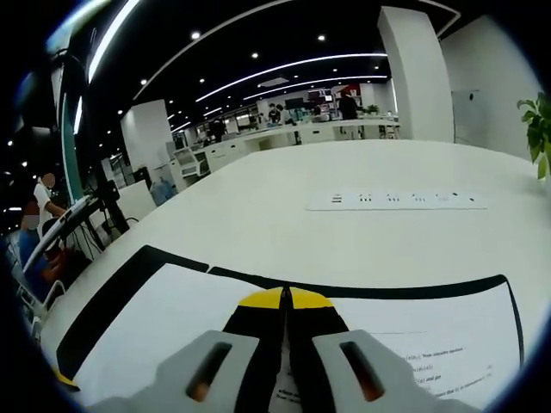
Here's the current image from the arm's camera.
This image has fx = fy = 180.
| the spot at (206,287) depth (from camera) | 14.5 cm |
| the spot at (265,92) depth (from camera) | 495.2 cm |
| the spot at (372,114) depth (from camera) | 408.8 cm |
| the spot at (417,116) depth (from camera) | 158.5 cm |
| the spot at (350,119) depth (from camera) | 352.9 cm |
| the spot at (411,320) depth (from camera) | 7.3 cm |
